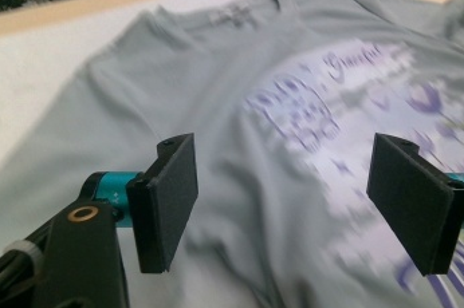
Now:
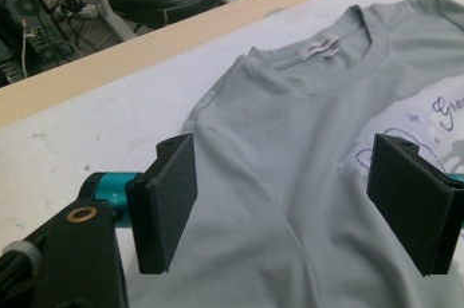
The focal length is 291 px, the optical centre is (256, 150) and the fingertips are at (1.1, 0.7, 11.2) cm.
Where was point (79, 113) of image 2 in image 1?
out of view
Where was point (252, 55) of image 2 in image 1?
[158, 13]
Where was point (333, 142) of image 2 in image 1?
[227, 88]
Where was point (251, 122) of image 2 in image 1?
[150, 72]
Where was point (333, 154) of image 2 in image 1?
[227, 99]
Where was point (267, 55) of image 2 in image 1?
[177, 18]
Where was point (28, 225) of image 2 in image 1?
out of view
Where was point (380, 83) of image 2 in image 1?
[282, 43]
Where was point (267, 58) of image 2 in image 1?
[176, 20]
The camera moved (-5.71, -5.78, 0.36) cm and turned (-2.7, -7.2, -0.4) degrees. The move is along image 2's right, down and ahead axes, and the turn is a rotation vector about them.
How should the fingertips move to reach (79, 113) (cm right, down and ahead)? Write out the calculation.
Same point in image 1: out of view, so can't triangulate
Depth by eye ≈ 27.7 cm
Right of the camera = (x - centre x) × depth / focal length = (79 - 256) × 27.7 / 291 = -16.8 cm
Down from the camera = (y - centre y) × depth / focal length = (113 - 150) × 27.7 / 291 = -3.5 cm
Offset = (right, down, depth) - fingertips = (-16.8, -3.5, 27.7) - (1.1, 0.7, 11.2) = (-17.9, -4.2, 16.5) cm
Between the fingers? no
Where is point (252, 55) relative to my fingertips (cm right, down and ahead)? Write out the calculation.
Same point in image 1: (158, 13)
Lens distortion: small
With the camera's turn undone = (158, 13) rotated by (2.7, 7.2, 0.4) degrees = (196, 0)
Disparity in x = 196 - 252 = -56 px
Pixels from centre = 196 - 256 = -60 px
Depth = (focal length × move right - pixels from centre × move ahead) / disparity = (291 × (-5.71) - (-60) × 0.36) / (-56) = (-1661.61 - (-21.6)) / (-56) = -1640.01 / (-56) = 29.3 cm
Right of the camera = (x - centre x) × depth / focal length = (252 - 256) × 29.3 / 291 = -0.4 cm
Down from the camera = (y - centre y) × depth / focal length = (55 - 150) × 29.3 / 291 = -9.6 cm
Offset = (right, down, depth) - fingertips = (-0.4, -9.6, 29.3) - (1.1, 0.7, 11.2) = (-1.5, -10.3, 18.1) cm
Between the fingers? no
